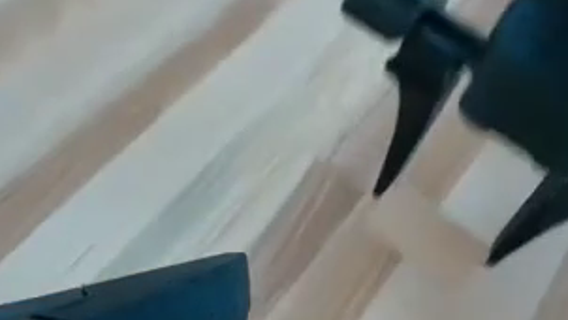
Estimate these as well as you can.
depth at the spot at pixel [495, 162]: 41cm
the spot at pixel [215, 305] depth estimate: 9cm
lens-to-spot at pixel [535, 74] distance: 20cm
estimated depth of the spot at pixel [59, 16]: 42cm
